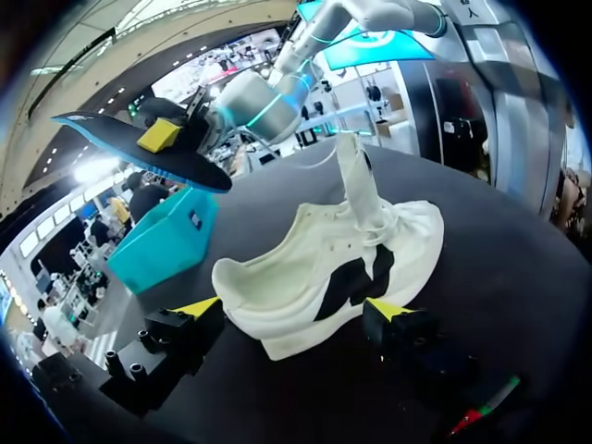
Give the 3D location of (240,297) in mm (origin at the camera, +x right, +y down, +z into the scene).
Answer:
(-45, 60, 156)

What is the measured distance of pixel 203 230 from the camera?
0.511 metres

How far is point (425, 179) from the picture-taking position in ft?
1.174

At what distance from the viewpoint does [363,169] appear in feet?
0.433

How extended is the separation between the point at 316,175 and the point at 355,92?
12.978 ft

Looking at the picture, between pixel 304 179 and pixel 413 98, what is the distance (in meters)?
1.652

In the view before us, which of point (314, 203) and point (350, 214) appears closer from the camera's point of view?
point (350, 214)

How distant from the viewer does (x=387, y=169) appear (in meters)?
0.459

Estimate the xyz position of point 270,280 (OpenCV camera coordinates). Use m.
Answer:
(-0.024, 0.056, 0.197)

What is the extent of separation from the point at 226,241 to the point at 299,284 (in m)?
0.321

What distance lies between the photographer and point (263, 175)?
2.804ft

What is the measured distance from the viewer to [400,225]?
18.0 cm

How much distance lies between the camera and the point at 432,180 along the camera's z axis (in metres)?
0.343

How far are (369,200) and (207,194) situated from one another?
2.085 ft

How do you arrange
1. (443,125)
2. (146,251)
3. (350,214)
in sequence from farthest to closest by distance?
(443,125) → (146,251) → (350,214)

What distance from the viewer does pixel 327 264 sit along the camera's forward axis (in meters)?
0.153

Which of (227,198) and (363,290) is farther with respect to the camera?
(227,198)
